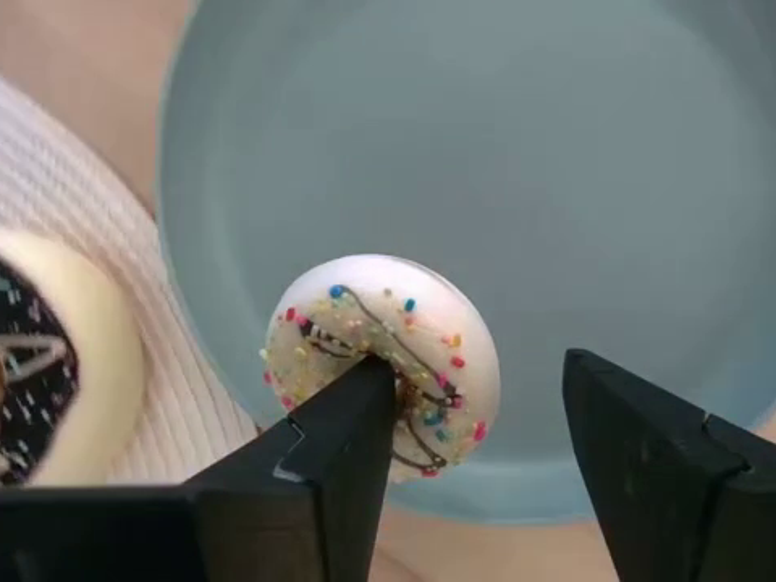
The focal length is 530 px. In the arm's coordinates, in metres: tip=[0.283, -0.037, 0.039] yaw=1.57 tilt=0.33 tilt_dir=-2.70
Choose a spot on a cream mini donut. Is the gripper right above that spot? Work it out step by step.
Cream mini donut: at (395, 348)
Spot straight below the gripper: (490, 380)
Error right in the image ≈ -0.017 m
Error up in the image ≈ 0.009 m
Image right, in the arm's axes = (cos(yaw), sin(yaw)) = (cos(1.57), sin(1.57)) = (0.001, 1.000)
Image up, in the arm's axes = (-sin(yaw), cos(yaw)) = (-1.000, 0.001)
Move = error right * image right + error up * image up = -0.017 * (0.001, 1.000) + 0.009 * (-1.000, 0.001) = (-0.009, -0.017) m
New position = tip + move = (0.283, -0.037) + (-0.009, -0.017) = (0.274, -0.054) m
Length of the move = sqrt((-0.009)^2 + (-0.017)^2) = 0.019 m
Lined up (within 0.02 m)? 0.019 < 0.02, so yes
